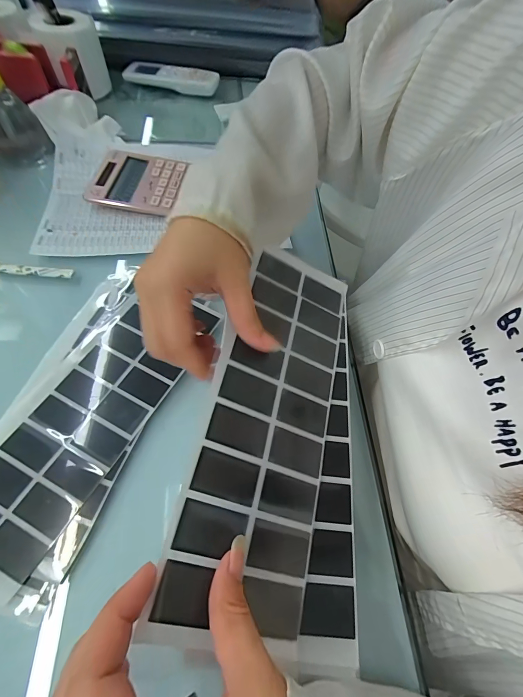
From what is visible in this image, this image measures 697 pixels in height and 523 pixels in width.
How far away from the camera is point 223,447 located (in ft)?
0.657

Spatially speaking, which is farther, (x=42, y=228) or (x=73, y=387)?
(x=42, y=228)

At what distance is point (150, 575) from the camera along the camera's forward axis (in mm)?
154

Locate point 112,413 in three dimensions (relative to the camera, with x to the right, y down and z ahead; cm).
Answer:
(-13.0, 5.7, 28.9)

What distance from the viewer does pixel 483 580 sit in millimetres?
183

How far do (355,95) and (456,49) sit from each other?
83mm

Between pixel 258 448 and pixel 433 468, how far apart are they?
12.0 cm

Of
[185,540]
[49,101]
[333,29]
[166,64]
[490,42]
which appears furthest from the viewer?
[333,29]

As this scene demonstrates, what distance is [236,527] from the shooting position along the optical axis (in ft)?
0.613

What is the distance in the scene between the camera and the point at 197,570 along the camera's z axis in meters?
0.169

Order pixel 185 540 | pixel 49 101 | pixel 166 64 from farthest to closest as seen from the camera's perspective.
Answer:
pixel 166 64 → pixel 49 101 → pixel 185 540

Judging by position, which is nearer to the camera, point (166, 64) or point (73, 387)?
point (73, 387)

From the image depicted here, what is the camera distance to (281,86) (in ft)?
0.872

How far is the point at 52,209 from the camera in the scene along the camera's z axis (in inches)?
16.15

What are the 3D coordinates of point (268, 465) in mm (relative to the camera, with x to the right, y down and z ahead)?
(5, 76, 210)

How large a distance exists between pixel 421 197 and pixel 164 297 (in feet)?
0.788

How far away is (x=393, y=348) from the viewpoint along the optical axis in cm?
26.2

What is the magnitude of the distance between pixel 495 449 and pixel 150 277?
0.726 feet

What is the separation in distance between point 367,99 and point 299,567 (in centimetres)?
34.9

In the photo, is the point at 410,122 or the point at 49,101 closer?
the point at 410,122

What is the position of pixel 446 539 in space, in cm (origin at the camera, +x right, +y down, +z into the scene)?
(12.0, 12.4, 20.8)

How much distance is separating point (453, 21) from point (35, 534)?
457 mm

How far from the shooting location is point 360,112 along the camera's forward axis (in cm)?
28.4
